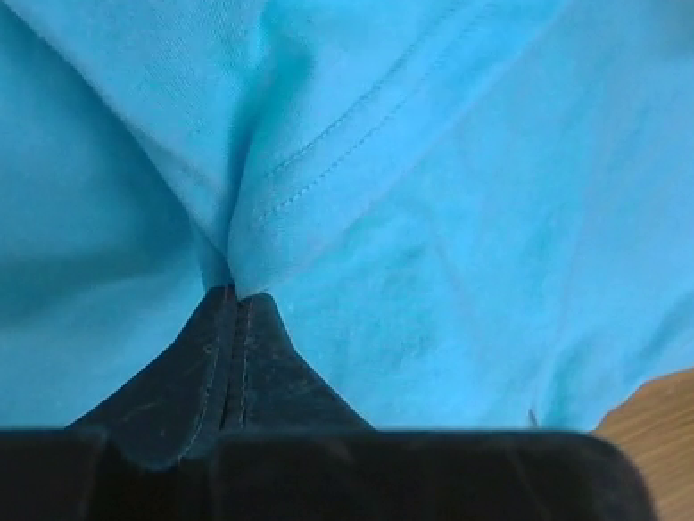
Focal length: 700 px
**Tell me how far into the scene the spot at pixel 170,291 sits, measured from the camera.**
Roughly 16.1 centimeters.

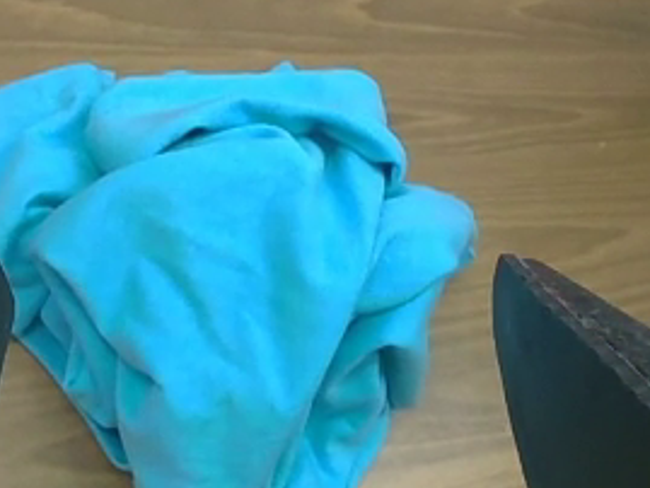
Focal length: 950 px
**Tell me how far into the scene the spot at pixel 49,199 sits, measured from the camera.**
Roughly 35.2 centimeters.

